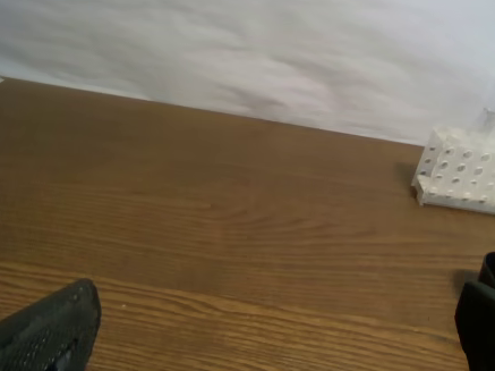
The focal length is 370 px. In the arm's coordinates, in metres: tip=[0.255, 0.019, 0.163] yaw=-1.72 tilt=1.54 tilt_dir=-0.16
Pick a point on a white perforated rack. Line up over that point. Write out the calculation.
White perforated rack: at (488, 173)
Where the gripper would land: below the image
Offset right in the image ≈ 0.256 m
Offset up in the image ≈ 0.335 m
Image right, in the arm's axes = (cos(yaw), sin(yaw)) = (cos(-1.72), sin(-1.72)) = (-0.149, -0.989)
Image up, in the arm's axes = (-sin(yaw), cos(yaw)) = (0.989, -0.149)
Move = offset right × image right + offset up × image up = 0.256 × (-0.149, -0.989) + 0.335 × (0.989, -0.149) = (0.293, -0.303) m
New position = tip + move = (0.255, 0.019) + (0.293, -0.303) = (0.548, -0.284) m
Length of the move = √(0.293² + (-0.303)²) = 0.421 m
Lined up before the move (within 0.02 m)? 0.421 ≥ 0.02, so no
